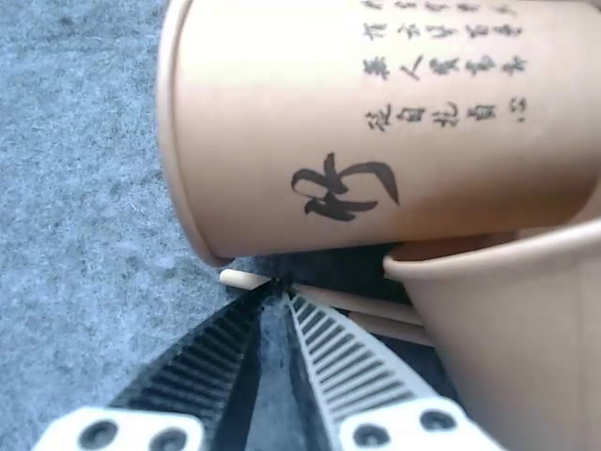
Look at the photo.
Question: Is the separation between point (x=46, y=94) and the camera under 28 centimeters? Format: JSON
Answer: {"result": true}

Question: Is the separation between point (x=59, y=150) and the camera under 41 centimeters? Format: JSON
Answer: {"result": true}

Question: Is the separation between point (x=130, y=139) and the camera under 30 centimeters? Format: JSON
Answer: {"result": true}

Question: Is the separation between point (x=114, y=422) and the camera under 3 centimeters? Format: JSON
Answer: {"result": false}

Question: Is the separation between point (x=305, y=50) and the camera under 4 centimeters? Format: JSON
Answer: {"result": false}

Question: Is the separation between point (x=358, y=79) and the camera under 10 centimeters? Format: JSON
Answer: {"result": true}

